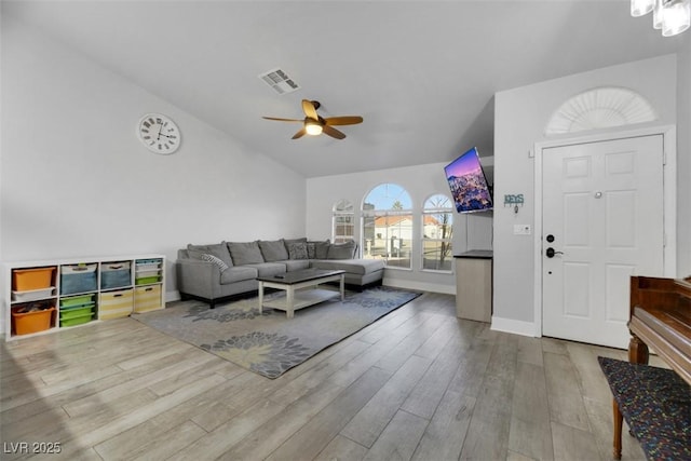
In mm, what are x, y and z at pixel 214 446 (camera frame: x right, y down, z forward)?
(-695, 1144, 1477)

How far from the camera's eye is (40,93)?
332 centimetres

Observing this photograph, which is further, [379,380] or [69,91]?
[69,91]

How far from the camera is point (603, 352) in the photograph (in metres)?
2.64

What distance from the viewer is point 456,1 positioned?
229cm

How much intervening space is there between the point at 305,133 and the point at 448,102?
1920 millimetres

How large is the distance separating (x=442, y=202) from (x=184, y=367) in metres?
4.68

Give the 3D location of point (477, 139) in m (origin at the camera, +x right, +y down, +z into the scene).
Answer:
(2.07, -1.42, 4.36)

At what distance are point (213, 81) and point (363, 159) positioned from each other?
284 cm

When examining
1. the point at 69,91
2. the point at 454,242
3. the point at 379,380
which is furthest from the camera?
the point at 454,242

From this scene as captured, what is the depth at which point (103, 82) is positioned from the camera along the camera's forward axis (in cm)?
380

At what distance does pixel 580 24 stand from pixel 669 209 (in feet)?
5.99

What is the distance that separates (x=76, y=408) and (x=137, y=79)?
13.7 feet

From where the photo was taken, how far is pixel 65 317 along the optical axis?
10.5ft

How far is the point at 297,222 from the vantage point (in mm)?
6848

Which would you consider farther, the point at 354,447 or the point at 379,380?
the point at 379,380

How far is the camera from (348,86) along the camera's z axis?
3.52m

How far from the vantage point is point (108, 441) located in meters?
1.51

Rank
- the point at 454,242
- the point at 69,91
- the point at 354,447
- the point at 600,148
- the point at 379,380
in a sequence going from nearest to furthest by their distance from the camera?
the point at 354,447
the point at 379,380
the point at 600,148
the point at 69,91
the point at 454,242

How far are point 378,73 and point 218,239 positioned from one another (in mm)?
3882

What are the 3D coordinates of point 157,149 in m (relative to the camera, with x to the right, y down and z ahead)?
(-2.92, -1.26, 4.32)

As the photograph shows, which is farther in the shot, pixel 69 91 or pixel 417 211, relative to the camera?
pixel 417 211

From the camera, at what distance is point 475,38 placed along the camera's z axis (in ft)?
8.52
